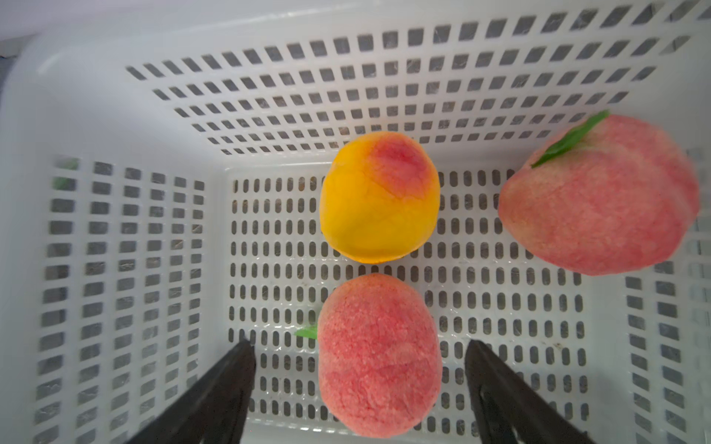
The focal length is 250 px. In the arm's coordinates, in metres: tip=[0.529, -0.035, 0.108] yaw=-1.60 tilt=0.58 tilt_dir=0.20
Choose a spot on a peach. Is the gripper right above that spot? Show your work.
Peach: pixel (379, 355)
Going straight down, the gripper lands at: (365, 336)
Error right in the image ≈ 0.006 m
Error up in the image ≈ -0.008 m
Image right, in the arm's axes = (cos(yaw), sin(yaw)) = (cos(-1.60), sin(-1.60)) = (-0.029, -1.000)
Image up, in the arm's axes = (-sin(yaw), cos(yaw)) = (1.000, -0.029)
Move = error right * image right + error up * image up = 0.006 * (-0.029, -1.000) + (-0.008) * (1.000, -0.029) = (-0.008, -0.006) m
New position = tip + move = (0.529, -0.035) + (-0.008, -0.006) = (0.521, -0.041) m
Length of the move = sqrt((-0.008)^2 + (-0.006)^2) = 0.010 m
Lined up (within 0.02 m)? 0.010 < 0.02, so yes
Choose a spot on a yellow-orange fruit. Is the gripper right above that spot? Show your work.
Yellow-orange fruit: pixel (379, 197)
Going straight down, the gripper lands at: (365, 336)
Error right in the image ≈ 0.006 m
Error up in the image ≈ 0.060 m
Image right, in the arm's axes = (cos(yaw), sin(yaw)) = (cos(-1.60), sin(-1.60)) = (-0.029, -1.000)
Image up, in the arm's axes = (-sin(yaw), cos(yaw)) = (1.000, -0.029)
Move = error right * image right + error up * image up = 0.006 * (-0.029, -1.000) + 0.060 * (1.000, -0.029) = (0.060, -0.008) m
New position = tip + move = (0.529, -0.035) + (0.060, -0.008) = (0.589, -0.043) m
Length of the move = sqrt(0.060^2 + (-0.008)^2) = 0.061 m
Lined up (within 0.02 m)? 0.061 >= 0.02, so no
